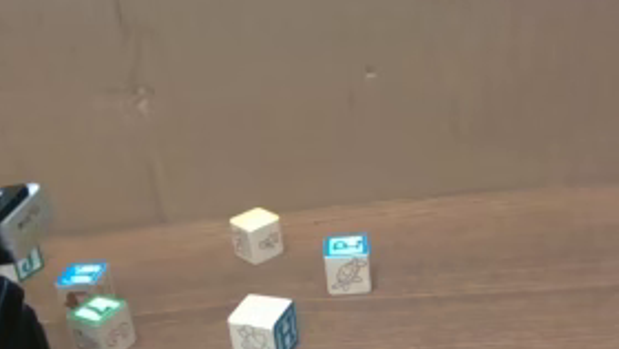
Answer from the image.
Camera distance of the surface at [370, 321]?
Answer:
Around 46.1 cm.
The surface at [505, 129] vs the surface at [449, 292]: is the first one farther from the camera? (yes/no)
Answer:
Yes.
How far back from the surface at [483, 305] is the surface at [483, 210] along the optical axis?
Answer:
12.8 cm more distance.
